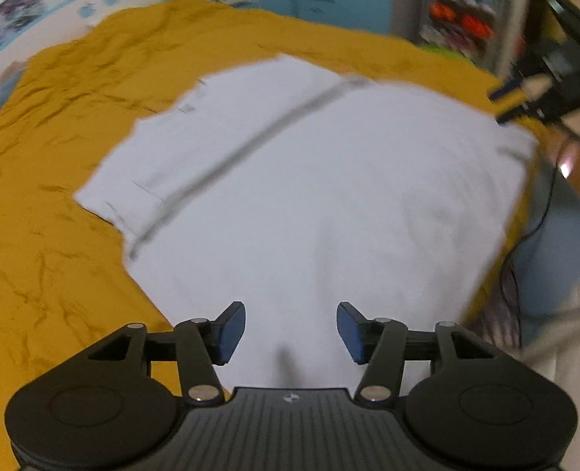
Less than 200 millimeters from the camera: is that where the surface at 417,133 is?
no
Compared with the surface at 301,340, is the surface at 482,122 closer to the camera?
no
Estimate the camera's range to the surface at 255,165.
I'd estimate 338 millimeters.
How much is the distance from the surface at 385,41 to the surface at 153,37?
960 millimeters or so.
